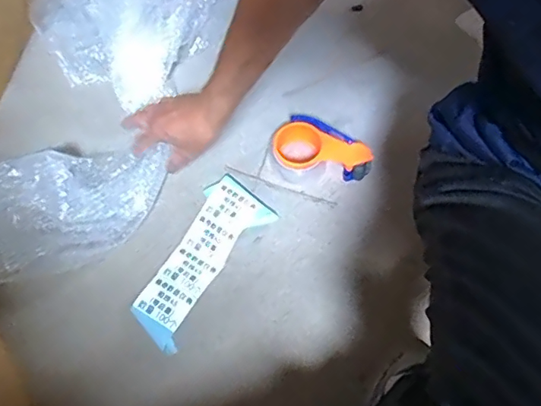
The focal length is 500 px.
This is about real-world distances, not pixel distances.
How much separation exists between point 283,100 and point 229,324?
407 mm

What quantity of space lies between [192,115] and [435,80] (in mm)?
509

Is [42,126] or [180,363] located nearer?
[180,363]

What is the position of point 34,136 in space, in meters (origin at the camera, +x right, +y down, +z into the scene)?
(-0.429, -0.121, 0.918)

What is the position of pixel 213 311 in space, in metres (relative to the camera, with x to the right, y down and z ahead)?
(-0.088, 0.165, 0.771)

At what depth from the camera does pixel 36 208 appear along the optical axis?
76.1 centimetres

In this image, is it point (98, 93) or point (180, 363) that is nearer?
point (180, 363)

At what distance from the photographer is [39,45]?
97.7cm

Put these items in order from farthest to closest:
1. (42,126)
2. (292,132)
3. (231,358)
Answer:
(42,126) > (292,132) > (231,358)

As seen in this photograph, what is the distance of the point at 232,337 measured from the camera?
755 mm

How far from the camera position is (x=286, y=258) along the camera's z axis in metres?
0.80

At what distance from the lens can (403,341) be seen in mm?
772

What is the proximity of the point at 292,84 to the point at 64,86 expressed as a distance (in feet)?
1.41

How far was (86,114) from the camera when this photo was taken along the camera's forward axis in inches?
36.84

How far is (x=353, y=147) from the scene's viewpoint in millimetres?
811

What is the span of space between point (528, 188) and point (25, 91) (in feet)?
2.91

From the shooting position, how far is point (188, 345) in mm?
748

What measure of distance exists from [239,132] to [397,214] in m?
0.30

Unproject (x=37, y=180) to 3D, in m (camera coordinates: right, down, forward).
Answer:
(-0.360, -0.035, 0.780)

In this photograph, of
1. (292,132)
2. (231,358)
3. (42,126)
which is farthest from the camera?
(42,126)

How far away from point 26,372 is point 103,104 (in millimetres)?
486

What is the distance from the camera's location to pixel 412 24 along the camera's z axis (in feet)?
3.15

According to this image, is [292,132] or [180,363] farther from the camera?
[292,132]
